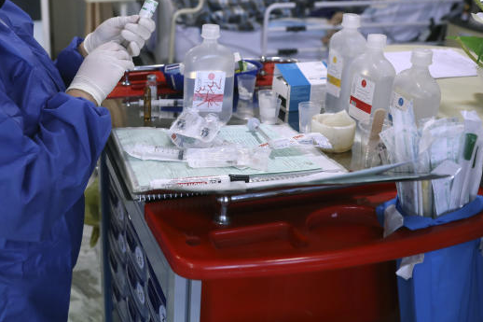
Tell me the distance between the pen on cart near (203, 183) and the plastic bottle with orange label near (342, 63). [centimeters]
approximately 43.4 cm
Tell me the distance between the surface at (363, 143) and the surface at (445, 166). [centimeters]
approximately 17.6 cm
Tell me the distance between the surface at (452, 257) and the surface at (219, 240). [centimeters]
approximately 36.2 cm
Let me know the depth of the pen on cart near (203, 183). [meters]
approximately 1.062 m
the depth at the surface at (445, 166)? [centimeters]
approximately 104.3 cm
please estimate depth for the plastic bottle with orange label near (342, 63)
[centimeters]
approximately 134.0 cm
